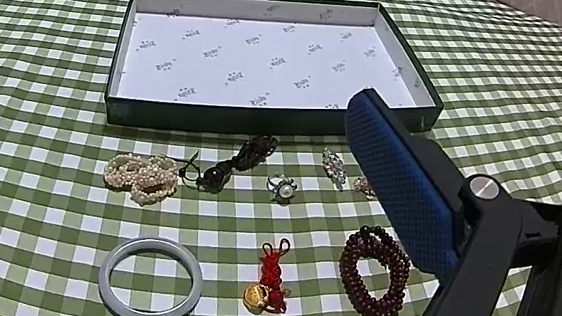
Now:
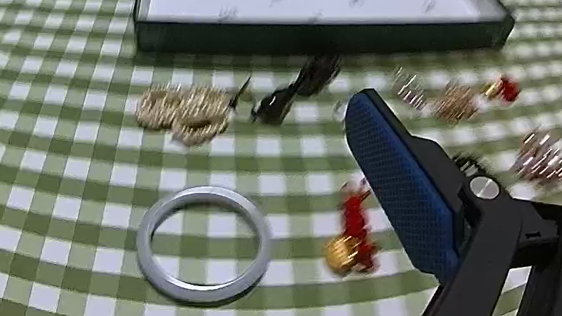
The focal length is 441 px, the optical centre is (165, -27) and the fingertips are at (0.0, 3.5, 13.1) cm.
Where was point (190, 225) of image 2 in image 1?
[140, 266]
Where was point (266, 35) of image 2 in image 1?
[217, 115]
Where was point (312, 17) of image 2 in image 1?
[259, 98]
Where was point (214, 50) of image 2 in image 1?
[172, 126]
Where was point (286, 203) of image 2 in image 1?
[218, 254]
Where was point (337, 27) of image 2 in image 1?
[278, 110]
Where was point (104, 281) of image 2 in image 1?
[73, 304]
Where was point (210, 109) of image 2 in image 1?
[164, 175]
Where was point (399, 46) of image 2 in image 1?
[332, 129]
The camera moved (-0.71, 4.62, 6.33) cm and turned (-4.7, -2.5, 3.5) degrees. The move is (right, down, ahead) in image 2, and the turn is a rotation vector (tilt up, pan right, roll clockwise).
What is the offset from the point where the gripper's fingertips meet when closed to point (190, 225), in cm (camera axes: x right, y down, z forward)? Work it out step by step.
In image 1: (140, 266)
Lens distortion: too large to triangulate
Estimated depth ≈ 20.9 cm
Right of the camera ≈ 1.3 cm
Down from the camera ≈ 13.6 cm
Offset = (right, down, depth) - fingertips = (1.3, 13.6, 20.9) - (0.0, 3.5, 13.1) = (1.3, 10.1, 7.8) cm
Between the fingers? no
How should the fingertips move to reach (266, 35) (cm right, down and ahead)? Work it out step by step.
In image 1: (217, 115)
Lens distortion: too large to triangulate
Estimated depth ≈ 31.3 cm
Right of the camera ≈ 7.4 cm
Down from the camera ≈ 4.6 cm
Offset = (right, down, depth) - fingertips = (7.4, 4.6, 31.3) - (0.0, 3.5, 13.1) = (7.4, 1.1, 18.2) cm
Between the fingers? no
